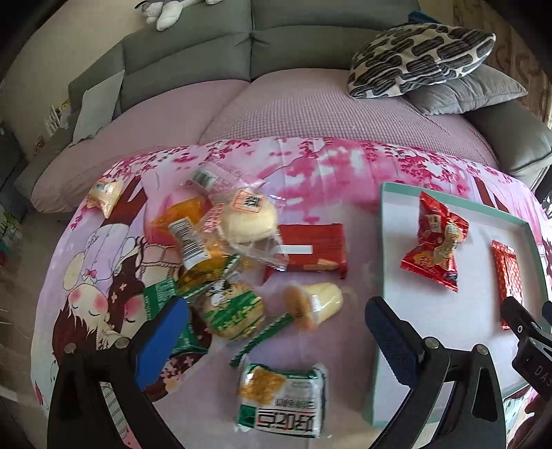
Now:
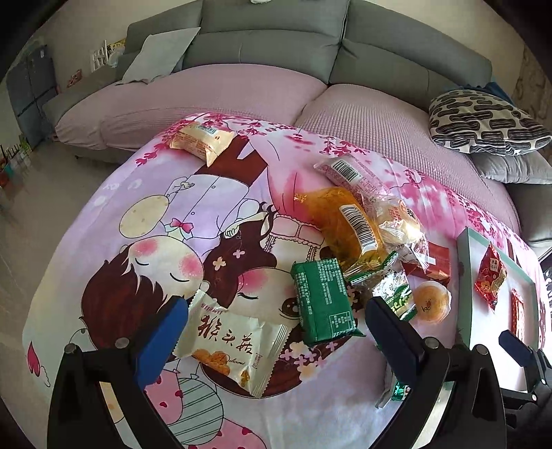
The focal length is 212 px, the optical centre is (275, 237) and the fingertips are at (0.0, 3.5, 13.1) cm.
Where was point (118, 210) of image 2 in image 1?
[62, 271]
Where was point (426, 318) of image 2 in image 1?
[304, 328]
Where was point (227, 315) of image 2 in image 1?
[112, 337]
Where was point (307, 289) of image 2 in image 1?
[149, 310]
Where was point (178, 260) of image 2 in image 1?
[93, 300]
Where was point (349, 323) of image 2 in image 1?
[182, 340]
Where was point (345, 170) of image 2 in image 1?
[201, 178]
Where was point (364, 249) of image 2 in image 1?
[190, 263]
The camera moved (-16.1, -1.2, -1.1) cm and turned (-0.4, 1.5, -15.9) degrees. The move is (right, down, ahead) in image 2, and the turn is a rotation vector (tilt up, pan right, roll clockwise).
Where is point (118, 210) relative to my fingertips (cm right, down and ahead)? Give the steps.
Same point in image 1: (62, 271)
Lens distortion: too large to triangulate
Estimated depth ~ 21.6 cm
Right of the camera ~ -20.1 cm
Down from the camera ~ -3.5 cm
From the fingertips = (right, down, depth) - fingertips = (-20.1, -3.5, 21.6) - (0.0, 3.5, 13.1) = (-20.1, -7.0, 8.5) cm
Between the fingers? no
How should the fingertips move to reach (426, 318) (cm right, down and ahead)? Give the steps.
Same point in image 1: (304, 328)
Lens distortion: too large to triangulate
Estimated depth ~ 16.8 cm
Right of the camera ~ 15.9 cm
Down from the camera ~ 8.5 cm
From the fingertips = (right, down, depth) - fingertips = (15.9, 8.5, 16.8) - (0.0, 3.5, 13.1) = (15.9, 5.0, 3.7) cm
Between the fingers? no
